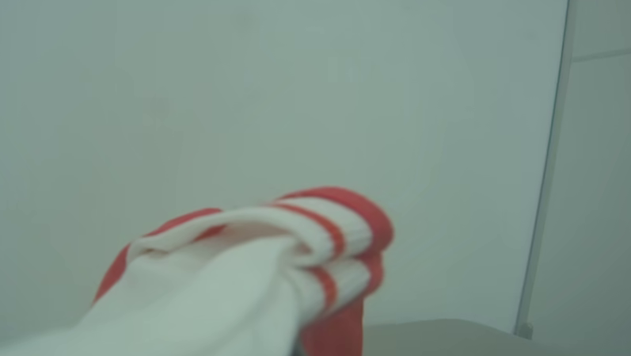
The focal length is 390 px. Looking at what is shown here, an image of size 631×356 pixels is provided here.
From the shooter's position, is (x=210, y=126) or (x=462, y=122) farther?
(x=462, y=122)

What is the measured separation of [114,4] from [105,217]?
0.33 metres

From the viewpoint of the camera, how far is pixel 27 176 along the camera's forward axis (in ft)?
1.69

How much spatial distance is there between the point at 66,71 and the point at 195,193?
0.27 m

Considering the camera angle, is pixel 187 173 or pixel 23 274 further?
pixel 187 173

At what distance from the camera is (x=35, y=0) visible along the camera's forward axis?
510 mm

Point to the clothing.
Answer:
(228,288)

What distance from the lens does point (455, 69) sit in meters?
0.93

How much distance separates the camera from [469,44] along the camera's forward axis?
93.9cm

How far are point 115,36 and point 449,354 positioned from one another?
0.83 meters

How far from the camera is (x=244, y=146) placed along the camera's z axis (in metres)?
0.73

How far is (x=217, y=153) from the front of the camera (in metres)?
0.70

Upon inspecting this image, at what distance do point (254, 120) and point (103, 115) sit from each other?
267mm

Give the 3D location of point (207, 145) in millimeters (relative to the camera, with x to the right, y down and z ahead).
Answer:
(-191, -59, 687)

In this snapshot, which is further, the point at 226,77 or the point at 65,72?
the point at 226,77

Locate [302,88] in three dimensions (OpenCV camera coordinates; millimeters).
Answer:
(-28, -170, 794)

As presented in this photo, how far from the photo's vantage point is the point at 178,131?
654mm

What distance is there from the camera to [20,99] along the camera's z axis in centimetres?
50.9
